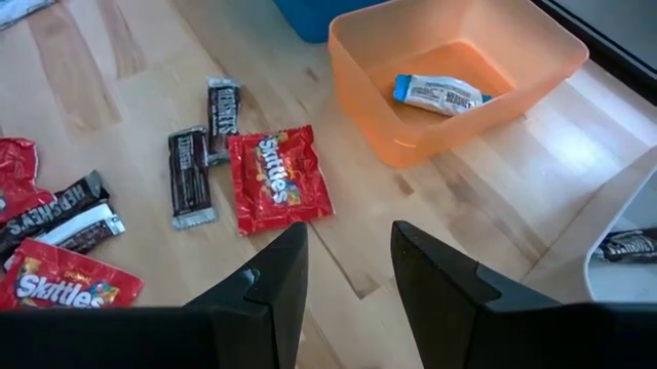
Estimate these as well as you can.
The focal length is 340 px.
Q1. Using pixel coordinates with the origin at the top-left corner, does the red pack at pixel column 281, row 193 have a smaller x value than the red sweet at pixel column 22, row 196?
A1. no

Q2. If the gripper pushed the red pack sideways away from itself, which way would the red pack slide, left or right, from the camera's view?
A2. left

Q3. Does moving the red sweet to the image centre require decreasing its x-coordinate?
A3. no

